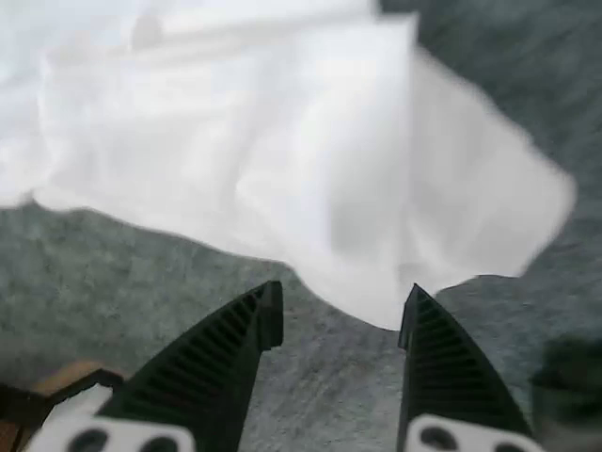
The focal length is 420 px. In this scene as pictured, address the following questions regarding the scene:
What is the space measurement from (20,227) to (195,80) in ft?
0.382

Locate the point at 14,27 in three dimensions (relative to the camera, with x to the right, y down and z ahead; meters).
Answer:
(-0.105, -0.071, 0.150)

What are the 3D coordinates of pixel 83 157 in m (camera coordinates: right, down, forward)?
(-0.093, -0.028, 0.175)

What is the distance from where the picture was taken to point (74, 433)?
7.1 centimetres

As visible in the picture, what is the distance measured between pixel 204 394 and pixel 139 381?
13mm

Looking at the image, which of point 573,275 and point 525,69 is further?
point 573,275

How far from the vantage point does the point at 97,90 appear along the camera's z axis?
0.160 meters

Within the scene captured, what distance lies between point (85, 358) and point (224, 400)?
201mm

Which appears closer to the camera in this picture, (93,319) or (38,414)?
(93,319)

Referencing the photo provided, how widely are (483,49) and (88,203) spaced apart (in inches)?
6.61

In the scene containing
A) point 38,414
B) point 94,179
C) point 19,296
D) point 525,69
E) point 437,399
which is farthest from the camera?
point 38,414

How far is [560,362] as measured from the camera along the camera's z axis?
0.659 feet

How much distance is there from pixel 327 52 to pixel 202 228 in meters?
0.091

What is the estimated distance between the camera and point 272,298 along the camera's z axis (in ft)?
0.407

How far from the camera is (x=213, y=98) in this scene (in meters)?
0.157

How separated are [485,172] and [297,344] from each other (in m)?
0.126

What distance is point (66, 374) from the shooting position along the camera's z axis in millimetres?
259

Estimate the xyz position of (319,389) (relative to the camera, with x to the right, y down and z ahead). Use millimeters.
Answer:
(5, 91, 238)

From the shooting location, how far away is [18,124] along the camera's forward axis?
0.170 meters

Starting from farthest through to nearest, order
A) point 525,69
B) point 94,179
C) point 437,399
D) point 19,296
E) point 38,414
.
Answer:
point 38,414, point 19,296, point 94,179, point 525,69, point 437,399

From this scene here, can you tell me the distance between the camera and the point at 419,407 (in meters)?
0.081

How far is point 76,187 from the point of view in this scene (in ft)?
0.601
